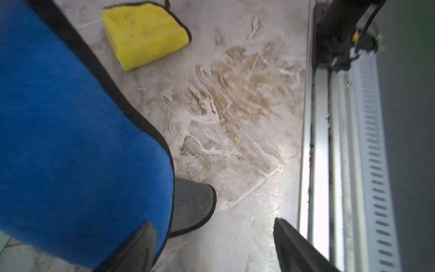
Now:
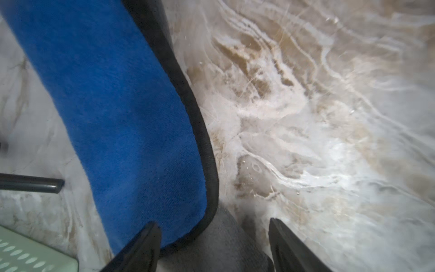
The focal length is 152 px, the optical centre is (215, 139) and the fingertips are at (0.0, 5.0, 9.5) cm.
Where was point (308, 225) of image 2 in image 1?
[209, 170]
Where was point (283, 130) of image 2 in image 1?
[208, 129]
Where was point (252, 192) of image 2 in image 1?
[188, 153]
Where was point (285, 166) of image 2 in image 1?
[205, 143]
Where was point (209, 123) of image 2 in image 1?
[176, 119]
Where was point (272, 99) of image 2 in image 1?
[206, 116]
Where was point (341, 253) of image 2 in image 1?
[220, 184]
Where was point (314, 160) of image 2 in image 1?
[217, 143]
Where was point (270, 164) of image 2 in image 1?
[199, 141]
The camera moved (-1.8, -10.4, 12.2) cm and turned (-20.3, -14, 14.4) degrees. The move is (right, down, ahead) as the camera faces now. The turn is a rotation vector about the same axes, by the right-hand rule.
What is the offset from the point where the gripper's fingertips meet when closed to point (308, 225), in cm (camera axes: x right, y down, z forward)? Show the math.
In image 1: (209, 170)
Lens distortion: small
Corrected for the turn = (209, 170) rotated by (20.3, 14, -14.4) degrees = (248, 112)
Disparity in y = 112 - 225 = -113 px
Pixels from centre = 112 - 139 = -27 px
Depth = (focal length * move down - pixels from centre * move ahead) / disparity = (152 * (-10.4) - (-27) * 12.2) / (-113) = (-1580.8 - (-329.4)) / (-113) = -1251.4 / (-113) = 11.1 cm
Right of the camera ~ 6.8 cm
Down from the camera ~ 5.8 cm
Offset = (right, down, depth) - fingertips = (6.8, 5.8, 11.1) - (0.0, 5.0, 9.5) = (6.8, 0.8, 1.6) cm
Between the fingers? no
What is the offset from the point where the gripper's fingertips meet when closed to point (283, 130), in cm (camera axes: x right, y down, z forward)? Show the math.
In image 1: (208, 129)
Lens distortion: small
Corrected for the turn = (208, 129) rotated by (20.3, 14, -14.4) degrees = (237, 68)
Disparity in y = 68 - 130 = -62 px
Pixels from centre = 68 - 139 = -71 px
Depth = (focal length * move down - pixels from centre * move ahead) / disparity = (152 * (-10.4) - (-71) * 12.2) / (-62) = (-1580.8 - (-866.2)) / (-62) = -714.6 / (-62) = 11.5 cm
Right of the camera = (x - centre x) * depth / focal length = (283 - 215) * 11.5 / 152 = 5.1 cm
Down from the camera = (y - centre y) * depth / focal length = (130 - 139) * 11.5 / 152 = -0.7 cm
Offset = (right, down, depth) - fingertips = (5.1, -0.7, 11.5) - (0.0, 5.0, 9.5) = (5.1, -5.7, 2.0) cm
Between the fingers? no
